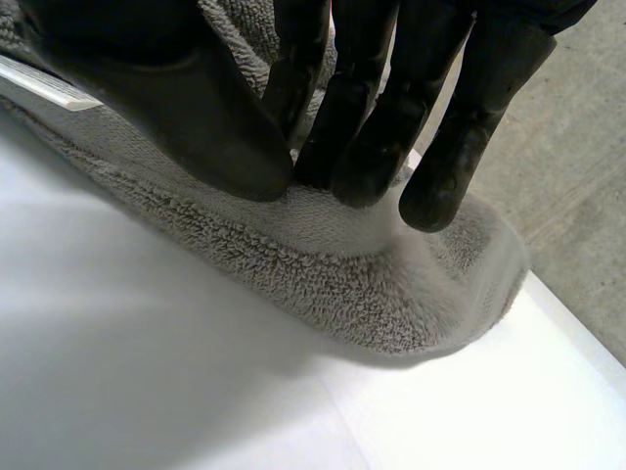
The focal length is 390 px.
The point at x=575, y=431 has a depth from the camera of 292 millimeters.
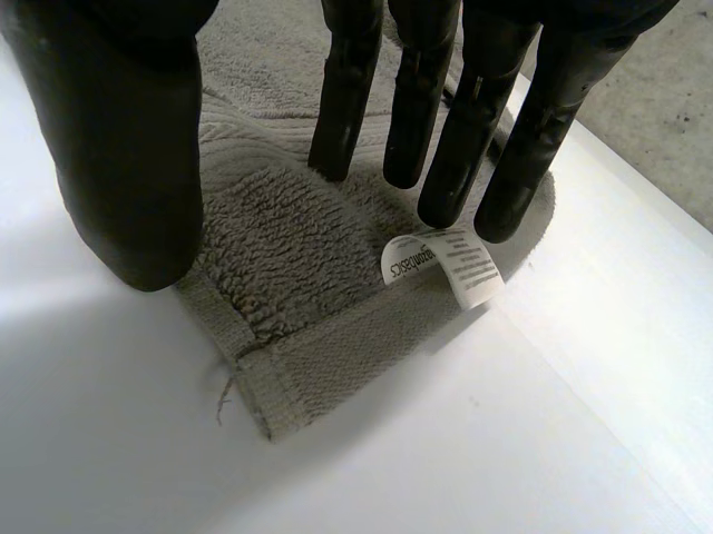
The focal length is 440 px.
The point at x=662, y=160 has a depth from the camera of 566 millimeters.
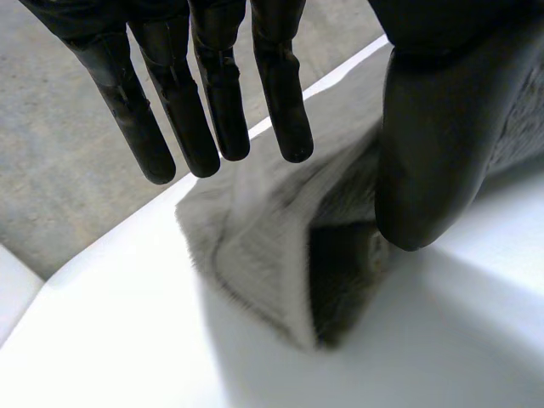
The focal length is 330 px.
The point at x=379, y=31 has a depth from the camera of 602 millimeters.
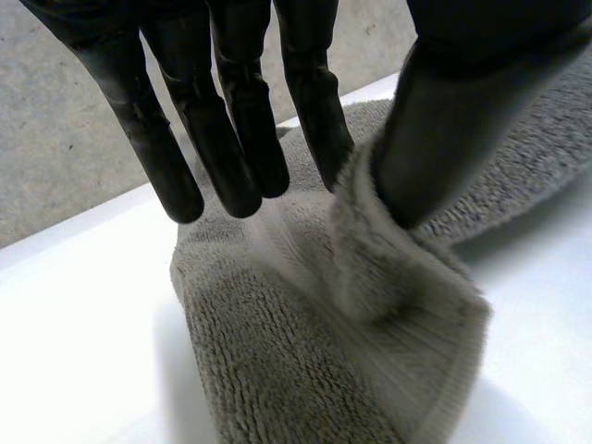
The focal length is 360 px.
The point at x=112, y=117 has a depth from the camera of 590 millimeters.
